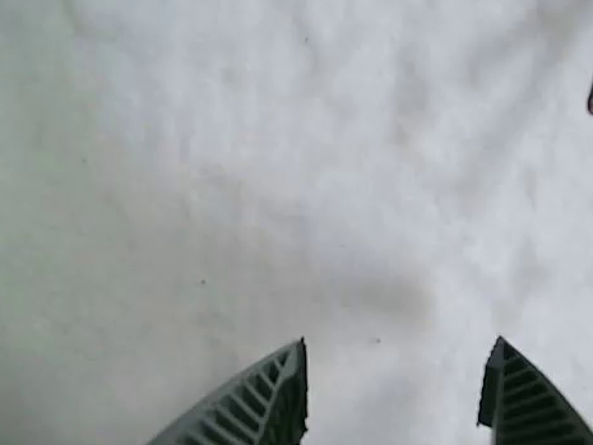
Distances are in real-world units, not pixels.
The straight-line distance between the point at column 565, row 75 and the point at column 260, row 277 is 3.1 in.
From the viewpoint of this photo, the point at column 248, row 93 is 5.1 in away.
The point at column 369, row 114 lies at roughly 5.0 in from the camera.
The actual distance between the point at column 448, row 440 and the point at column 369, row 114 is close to 3.1 in.
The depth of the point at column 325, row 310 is 5.3 in.
